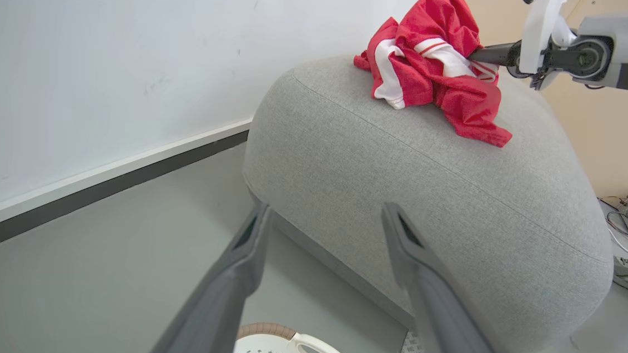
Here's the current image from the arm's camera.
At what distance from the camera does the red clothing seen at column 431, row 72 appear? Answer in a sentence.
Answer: The estimated depth of the red clothing seen at column 431, row 72 from the camera is 36 centimeters.
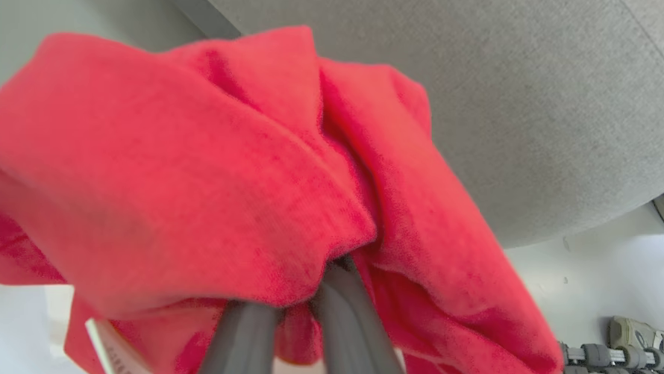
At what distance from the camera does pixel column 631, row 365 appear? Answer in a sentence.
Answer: The estimated depth of pixel column 631, row 365 from the camera is 37 centimeters.
